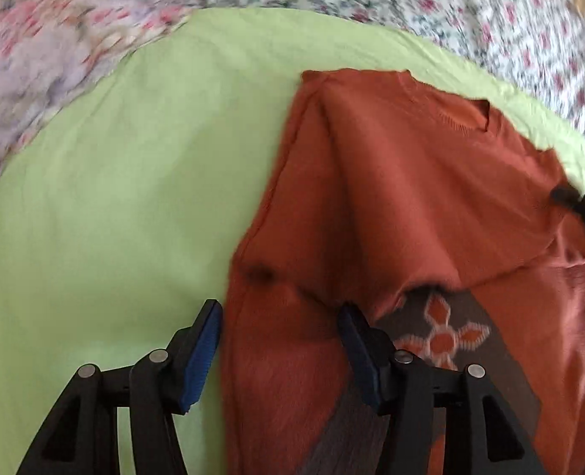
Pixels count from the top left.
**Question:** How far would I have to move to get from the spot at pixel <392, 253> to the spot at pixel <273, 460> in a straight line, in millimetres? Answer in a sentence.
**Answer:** It's about 105mm.

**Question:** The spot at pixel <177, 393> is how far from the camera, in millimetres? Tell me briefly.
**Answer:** 61mm.

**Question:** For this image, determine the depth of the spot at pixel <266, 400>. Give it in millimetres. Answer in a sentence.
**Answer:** That's 94mm.

